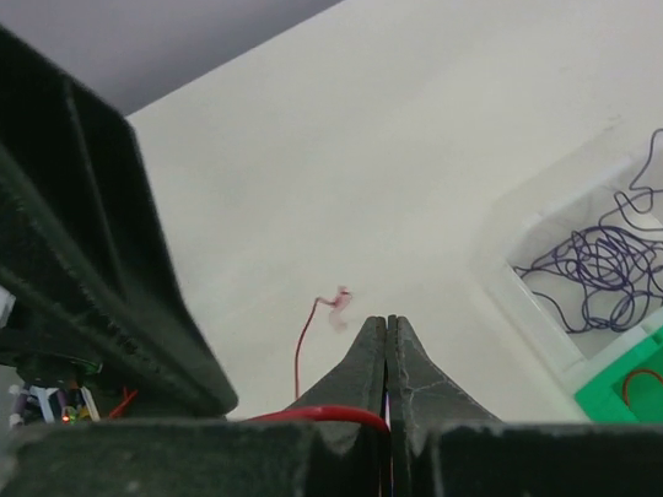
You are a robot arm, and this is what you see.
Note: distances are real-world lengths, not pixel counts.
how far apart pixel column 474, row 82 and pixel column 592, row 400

My estimate is 34.9 cm.

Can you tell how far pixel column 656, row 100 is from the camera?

The camera is 49.9 cm from pixel column 656, row 100.

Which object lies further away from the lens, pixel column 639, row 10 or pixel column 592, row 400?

Farther: pixel column 639, row 10

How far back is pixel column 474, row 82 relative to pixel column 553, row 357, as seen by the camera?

Roughly 17.4 cm farther from the camera.

